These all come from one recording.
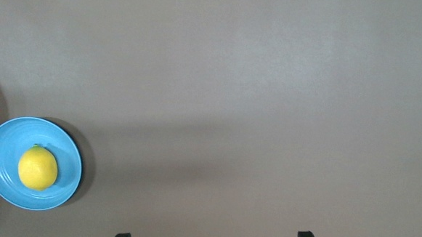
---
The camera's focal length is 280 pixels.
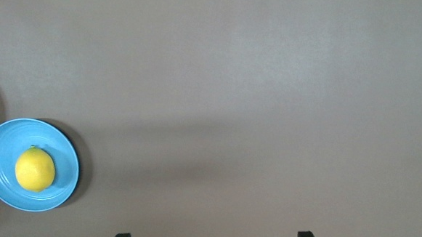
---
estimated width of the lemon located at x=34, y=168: 3 inches
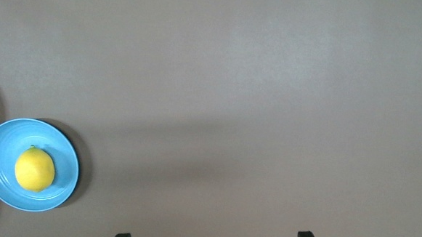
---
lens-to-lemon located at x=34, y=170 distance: 21 inches
